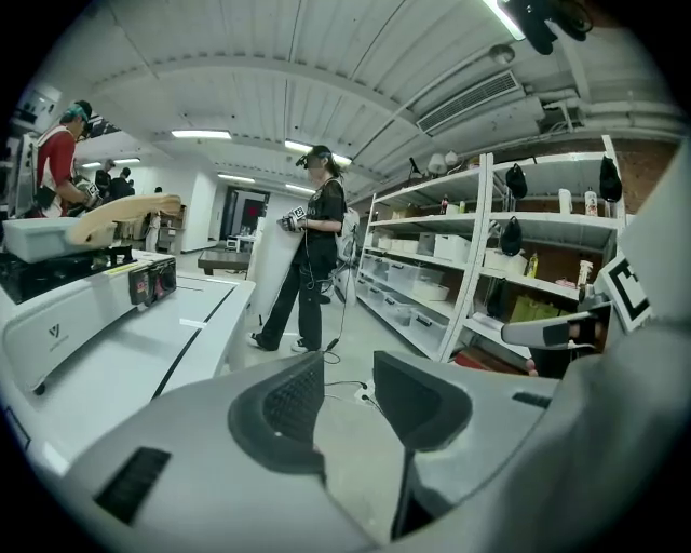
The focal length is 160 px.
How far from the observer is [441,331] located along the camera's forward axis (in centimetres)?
123.9

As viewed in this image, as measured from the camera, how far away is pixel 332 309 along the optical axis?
232.2 centimetres

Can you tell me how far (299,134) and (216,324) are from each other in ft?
11.551

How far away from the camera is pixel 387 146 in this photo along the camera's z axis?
7.995 ft

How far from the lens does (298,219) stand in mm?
973

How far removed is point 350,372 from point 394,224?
6.184 ft

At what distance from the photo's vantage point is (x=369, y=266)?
256.4 cm

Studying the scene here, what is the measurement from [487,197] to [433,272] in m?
0.965

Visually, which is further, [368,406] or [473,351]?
[473,351]

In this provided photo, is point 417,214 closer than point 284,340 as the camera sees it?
No

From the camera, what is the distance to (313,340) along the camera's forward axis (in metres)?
1.282

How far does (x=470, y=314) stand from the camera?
3.685 feet

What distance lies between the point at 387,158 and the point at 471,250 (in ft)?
8.953

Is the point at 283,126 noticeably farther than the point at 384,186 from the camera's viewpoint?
No

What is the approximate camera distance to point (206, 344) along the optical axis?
0.168 m

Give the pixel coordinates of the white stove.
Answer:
(65, 325)

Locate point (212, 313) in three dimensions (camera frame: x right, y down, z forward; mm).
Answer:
(-242, 71, 238)

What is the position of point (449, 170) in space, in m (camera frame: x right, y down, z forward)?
(1.150, -1.177, 1.494)
